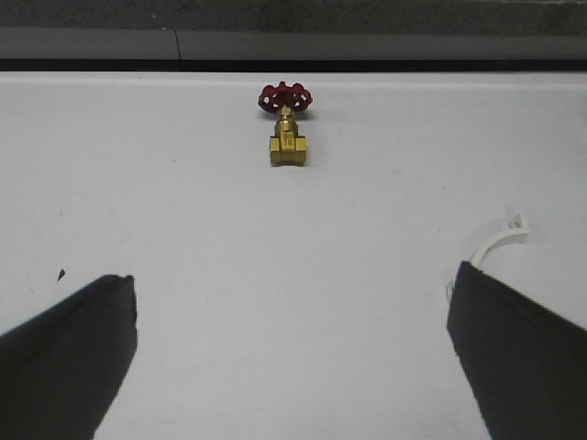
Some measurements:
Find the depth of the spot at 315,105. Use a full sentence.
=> Relative to the camera, the spot at 315,105 sits at a depth of 18.8 inches.
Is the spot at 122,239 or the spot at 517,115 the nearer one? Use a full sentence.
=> In the comparison between the spot at 122,239 and the spot at 517,115, the closer to the camera is the spot at 122,239.
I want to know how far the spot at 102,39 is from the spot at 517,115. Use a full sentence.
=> The actual distance between the spot at 102,39 and the spot at 517,115 is close to 17.1 inches.
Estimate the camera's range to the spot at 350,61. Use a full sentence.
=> The spot at 350,61 is at a depth of 19.9 inches.
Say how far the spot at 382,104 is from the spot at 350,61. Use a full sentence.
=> The spot at 382,104 and the spot at 350,61 are 2.5 inches apart.
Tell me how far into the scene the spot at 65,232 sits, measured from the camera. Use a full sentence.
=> From the viewpoint of this photo, the spot at 65,232 is 15.2 inches away.
